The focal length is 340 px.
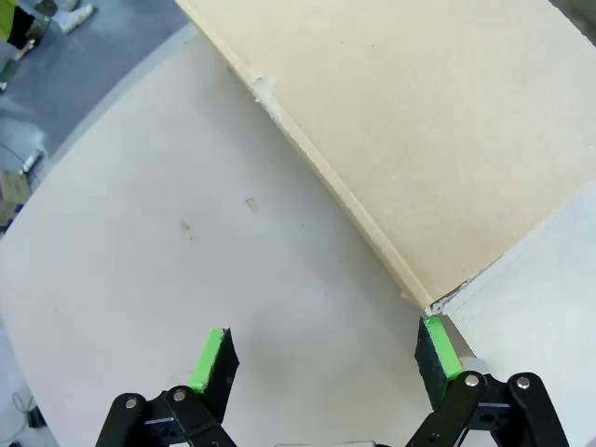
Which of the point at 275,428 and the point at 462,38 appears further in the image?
the point at 275,428

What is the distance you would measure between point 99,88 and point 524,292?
172.5 cm

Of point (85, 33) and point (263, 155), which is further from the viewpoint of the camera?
point (85, 33)

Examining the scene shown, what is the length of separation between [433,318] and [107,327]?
0.28 metres

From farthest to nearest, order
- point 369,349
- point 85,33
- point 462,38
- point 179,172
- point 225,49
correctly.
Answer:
1. point 85,33
2. point 179,172
3. point 369,349
4. point 225,49
5. point 462,38

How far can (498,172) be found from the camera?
0.365 ft

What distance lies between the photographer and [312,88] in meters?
0.14

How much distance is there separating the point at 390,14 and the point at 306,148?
0.07 metres

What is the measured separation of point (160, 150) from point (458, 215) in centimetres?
25.7

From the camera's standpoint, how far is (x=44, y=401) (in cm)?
28.4

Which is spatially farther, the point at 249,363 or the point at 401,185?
the point at 249,363

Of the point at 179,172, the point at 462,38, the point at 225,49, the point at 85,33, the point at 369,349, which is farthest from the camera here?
the point at 85,33

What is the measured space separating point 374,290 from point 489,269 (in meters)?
0.11

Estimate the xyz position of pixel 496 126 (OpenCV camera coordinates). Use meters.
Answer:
(0.076, -0.039, 0.110)

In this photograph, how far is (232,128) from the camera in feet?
0.89

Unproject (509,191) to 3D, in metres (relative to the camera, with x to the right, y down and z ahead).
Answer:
(0.080, -0.014, 0.110)

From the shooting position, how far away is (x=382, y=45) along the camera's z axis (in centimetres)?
12.7

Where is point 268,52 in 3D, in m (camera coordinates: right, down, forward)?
(-0.014, -0.087, 0.151)

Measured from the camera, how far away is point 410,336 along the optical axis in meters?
0.23

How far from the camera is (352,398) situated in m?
0.23

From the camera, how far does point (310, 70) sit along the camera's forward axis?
0.465 feet

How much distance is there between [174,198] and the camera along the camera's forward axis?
27.4cm

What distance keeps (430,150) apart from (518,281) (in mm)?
72
